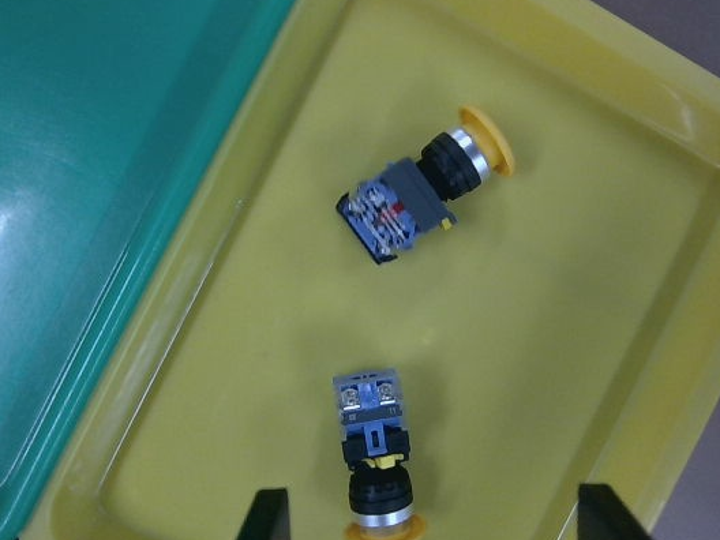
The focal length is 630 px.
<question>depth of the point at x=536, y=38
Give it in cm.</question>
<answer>29.2 centimeters</answer>
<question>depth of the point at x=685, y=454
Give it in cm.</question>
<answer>29.0 centimeters</answer>
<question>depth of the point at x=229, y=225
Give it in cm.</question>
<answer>29.4 centimeters</answer>
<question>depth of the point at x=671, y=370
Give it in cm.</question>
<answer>30.4 centimeters</answer>
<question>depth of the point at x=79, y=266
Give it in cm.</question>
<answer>28.7 centimeters</answer>
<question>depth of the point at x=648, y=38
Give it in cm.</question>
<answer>27.9 centimeters</answer>
